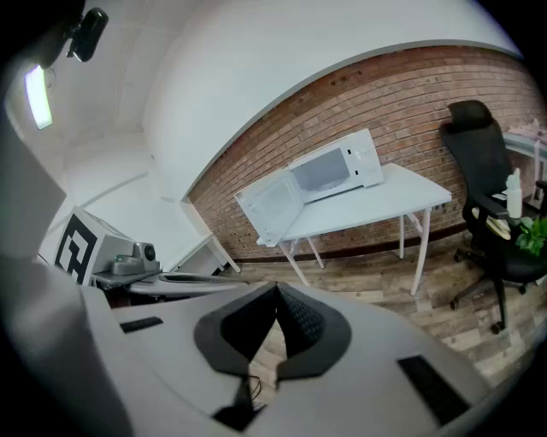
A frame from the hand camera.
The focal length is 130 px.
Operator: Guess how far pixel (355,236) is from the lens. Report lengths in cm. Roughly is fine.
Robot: 104 cm
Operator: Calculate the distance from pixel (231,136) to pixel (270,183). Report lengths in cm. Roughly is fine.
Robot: 76 cm
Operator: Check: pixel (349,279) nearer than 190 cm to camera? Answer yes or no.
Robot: Yes
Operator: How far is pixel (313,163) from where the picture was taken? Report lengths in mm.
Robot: 667 mm
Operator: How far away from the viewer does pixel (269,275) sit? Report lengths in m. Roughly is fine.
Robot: 1.63 m
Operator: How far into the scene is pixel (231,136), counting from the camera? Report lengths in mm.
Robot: 960 mm
